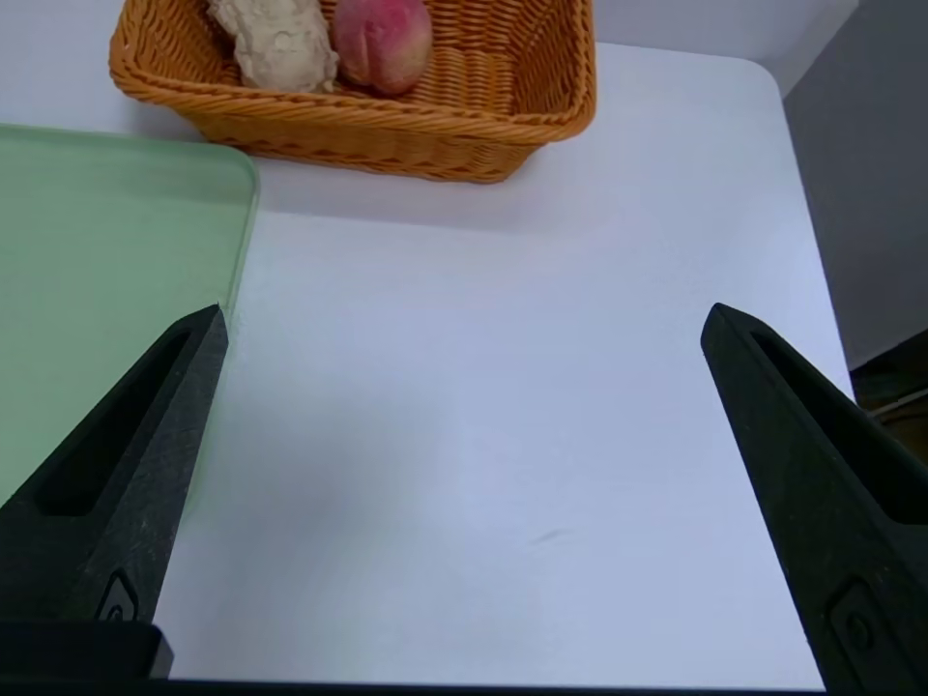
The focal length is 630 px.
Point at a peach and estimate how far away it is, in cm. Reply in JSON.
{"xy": [384, 30], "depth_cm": 40.8}
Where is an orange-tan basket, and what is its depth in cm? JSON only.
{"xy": [478, 127], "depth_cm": 36.1}
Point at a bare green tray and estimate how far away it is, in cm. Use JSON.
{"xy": [5, 249], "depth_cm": 40.4}
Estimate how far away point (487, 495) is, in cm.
35.8
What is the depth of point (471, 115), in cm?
36.5
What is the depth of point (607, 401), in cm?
38.7
